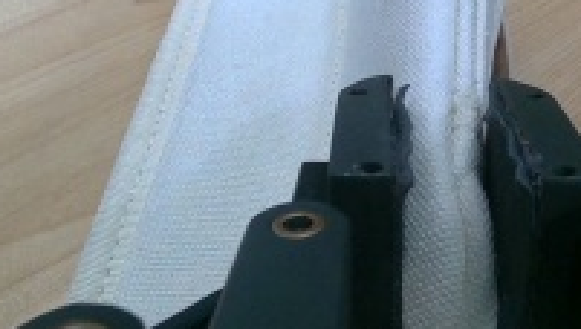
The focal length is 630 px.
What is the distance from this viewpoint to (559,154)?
8.5 centimetres

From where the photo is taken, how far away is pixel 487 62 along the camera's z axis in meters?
0.128

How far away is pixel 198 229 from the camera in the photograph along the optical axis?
0.600ft

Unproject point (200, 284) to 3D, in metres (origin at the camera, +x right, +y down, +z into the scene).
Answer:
(-0.023, 0.032, 0.175)

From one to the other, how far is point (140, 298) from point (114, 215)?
0.027 meters

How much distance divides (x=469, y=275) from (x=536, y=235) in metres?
0.019

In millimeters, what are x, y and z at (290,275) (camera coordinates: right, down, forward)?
(0, 12, 70)

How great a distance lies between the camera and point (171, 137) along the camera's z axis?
0.653ft

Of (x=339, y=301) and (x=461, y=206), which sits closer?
(x=339, y=301)

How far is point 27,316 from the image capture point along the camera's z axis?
173 mm

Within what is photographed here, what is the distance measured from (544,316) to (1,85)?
0.599 ft

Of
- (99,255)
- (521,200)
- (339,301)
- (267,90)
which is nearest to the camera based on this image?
(339,301)

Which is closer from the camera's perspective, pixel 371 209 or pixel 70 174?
pixel 371 209

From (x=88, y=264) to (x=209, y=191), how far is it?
37 mm

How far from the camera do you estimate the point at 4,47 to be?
21.9 centimetres

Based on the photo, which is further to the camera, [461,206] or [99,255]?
[99,255]

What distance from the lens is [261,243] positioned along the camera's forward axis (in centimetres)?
7.6

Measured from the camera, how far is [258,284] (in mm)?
69

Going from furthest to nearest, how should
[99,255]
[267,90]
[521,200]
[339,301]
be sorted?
1. [267,90]
2. [99,255]
3. [521,200]
4. [339,301]

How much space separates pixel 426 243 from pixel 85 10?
173 mm

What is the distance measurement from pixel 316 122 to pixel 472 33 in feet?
0.251

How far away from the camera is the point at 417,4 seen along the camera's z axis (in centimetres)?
14.5

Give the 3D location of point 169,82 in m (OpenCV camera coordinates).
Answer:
(-0.038, -0.027, 0.210)
